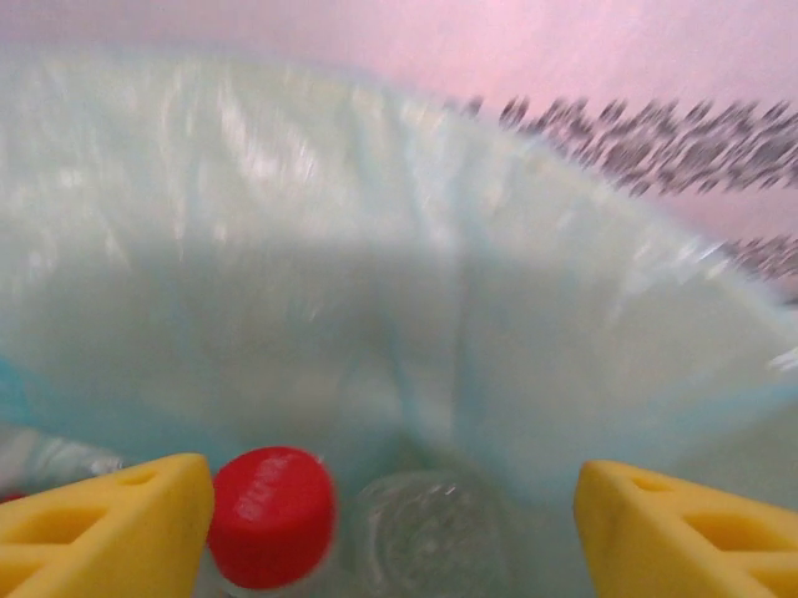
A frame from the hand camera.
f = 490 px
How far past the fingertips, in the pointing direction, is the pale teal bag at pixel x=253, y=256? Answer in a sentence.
Ignoring sideways offset, the pale teal bag at pixel x=253, y=256 is ahead of the fingertips along the tool axis by 5.9 cm.
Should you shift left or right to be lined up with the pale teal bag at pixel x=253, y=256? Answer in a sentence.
To grasp the pale teal bag at pixel x=253, y=256, the jaws have to slide left.
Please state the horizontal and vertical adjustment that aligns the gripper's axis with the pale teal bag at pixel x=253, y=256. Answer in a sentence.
In the tool frame, pointing the fingers straight at the pale teal bag at pixel x=253, y=256 calls for a shift of 3.9 cm to the left and 2.4 cm up.
